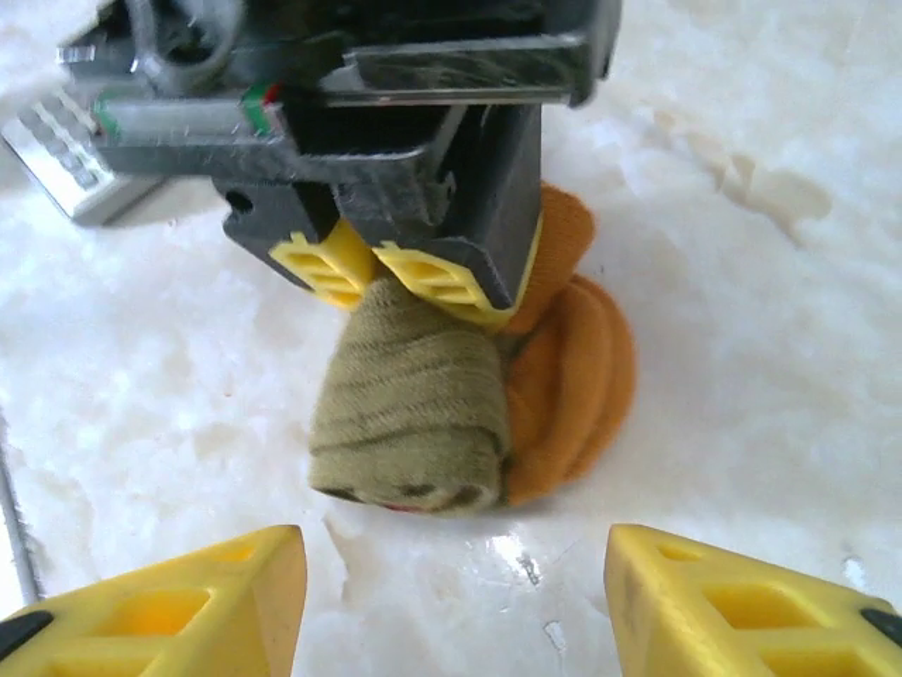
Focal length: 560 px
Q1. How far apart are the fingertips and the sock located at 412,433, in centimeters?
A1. 4.3

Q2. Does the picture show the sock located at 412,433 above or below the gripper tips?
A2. above

